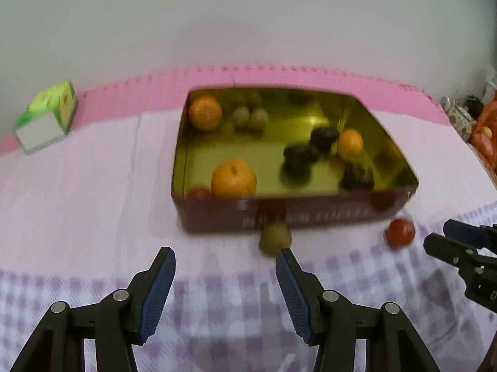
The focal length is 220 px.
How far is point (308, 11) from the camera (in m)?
0.317
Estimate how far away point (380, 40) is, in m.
0.345
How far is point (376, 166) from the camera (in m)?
0.236
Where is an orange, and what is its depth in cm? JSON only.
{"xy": [234, 180], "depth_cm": 18.7}
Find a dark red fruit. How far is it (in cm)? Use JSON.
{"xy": [401, 232], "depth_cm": 15.9}
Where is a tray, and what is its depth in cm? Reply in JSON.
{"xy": [316, 199], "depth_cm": 15.6}
